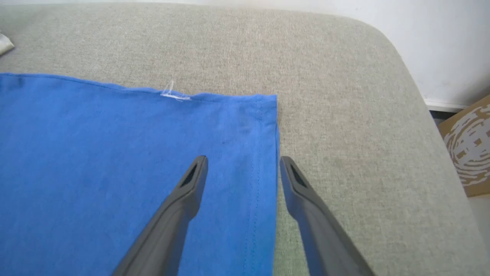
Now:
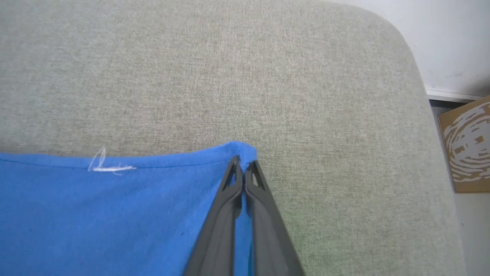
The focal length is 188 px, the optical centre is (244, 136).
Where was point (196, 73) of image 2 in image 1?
[230, 44]
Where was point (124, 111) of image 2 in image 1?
[179, 62]
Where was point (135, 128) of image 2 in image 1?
[188, 71]
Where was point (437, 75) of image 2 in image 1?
[426, 85]
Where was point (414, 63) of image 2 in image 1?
[395, 49]
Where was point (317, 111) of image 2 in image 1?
[321, 69]
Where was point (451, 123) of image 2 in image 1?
[449, 131]
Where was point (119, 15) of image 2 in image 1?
[173, 13]
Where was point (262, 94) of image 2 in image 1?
[279, 57]
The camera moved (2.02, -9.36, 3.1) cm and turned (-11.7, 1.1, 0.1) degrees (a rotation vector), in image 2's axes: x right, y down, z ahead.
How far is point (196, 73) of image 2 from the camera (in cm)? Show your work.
Match in image 1: (230, 44)
Lens distortion: small
Without the rotation = (230, 44) rotated by (11.7, -1.1, -0.1) degrees = (224, -10)
Parallax in y = -10 - 73 = -83 px
Pixels from centre = -10 - 136 = -146 px
Depth = (focal length * move down - pixels from centre * move ahead) / parallax = (188 * (-9.36) - (-146) * 3.1) / (-83) = (-1759.68 - (-452.6)) / (-83) = -1307.08 / (-83) = 15.7 cm
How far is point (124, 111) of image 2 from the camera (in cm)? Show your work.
Match in image 1: (179, 62)
Lens distortion: small
Without the rotation = (179, 62) rotated by (11.7, -1.1, -0.1) degrees = (167, 12)
Parallax in y = 12 - 111 = -99 px
Pixels from centre = 12 - 136 = -124 px
Depth = (focal length * move down - pixels from centre * move ahead) / parallax = (188 * (-9.36) - (-124) * 3.1) / (-99) = (-1759.68 - (-384.4)) / (-99) = -1375.28 / (-99) = 13.9 cm
